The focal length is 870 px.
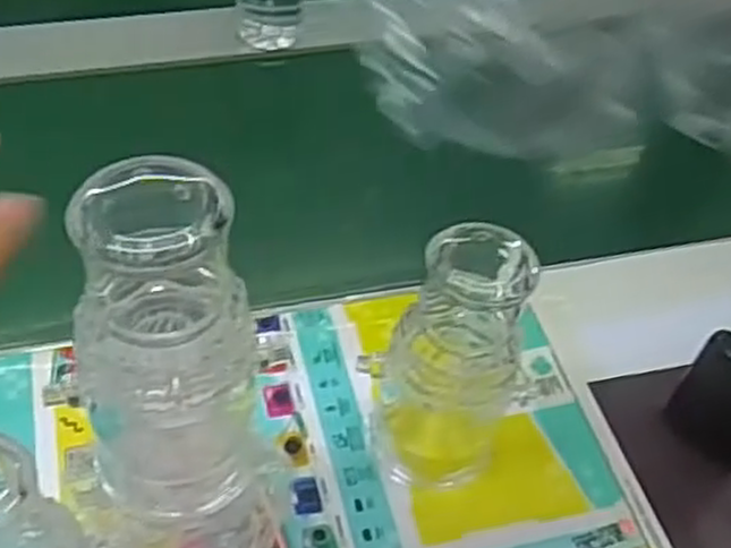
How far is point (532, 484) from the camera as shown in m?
0.536

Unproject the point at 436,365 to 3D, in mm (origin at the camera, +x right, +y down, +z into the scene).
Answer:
(37, 47, 453)

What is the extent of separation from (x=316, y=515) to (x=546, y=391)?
0.585 ft

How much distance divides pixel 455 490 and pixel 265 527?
117 mm

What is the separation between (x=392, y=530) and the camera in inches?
20.26

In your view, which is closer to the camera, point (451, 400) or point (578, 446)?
point (451, 400)

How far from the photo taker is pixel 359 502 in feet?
1.723

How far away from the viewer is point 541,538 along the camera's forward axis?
51.5cm

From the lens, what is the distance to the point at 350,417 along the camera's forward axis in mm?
560

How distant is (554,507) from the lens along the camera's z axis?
0.531 metres

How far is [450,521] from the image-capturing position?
1.711 feet

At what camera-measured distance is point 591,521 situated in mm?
537

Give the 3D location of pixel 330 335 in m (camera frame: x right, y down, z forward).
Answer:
(-0.024, 0.042, 0.599)

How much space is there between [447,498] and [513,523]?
0.042 metres

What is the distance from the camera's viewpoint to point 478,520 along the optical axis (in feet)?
1.713

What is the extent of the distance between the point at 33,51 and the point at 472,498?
1.919 ft

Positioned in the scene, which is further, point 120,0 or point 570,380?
point 120,0

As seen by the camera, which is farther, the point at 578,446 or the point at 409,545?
the point at 578,446

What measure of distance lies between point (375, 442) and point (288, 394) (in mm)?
65

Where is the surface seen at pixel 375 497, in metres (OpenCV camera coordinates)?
(0.006, 0.135, 0.527)

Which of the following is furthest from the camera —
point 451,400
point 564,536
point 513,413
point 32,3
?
point 32,3

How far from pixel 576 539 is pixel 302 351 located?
0.208 metres

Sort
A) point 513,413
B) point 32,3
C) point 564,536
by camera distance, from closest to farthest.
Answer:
point 564,536
point 513,413
point 32,3
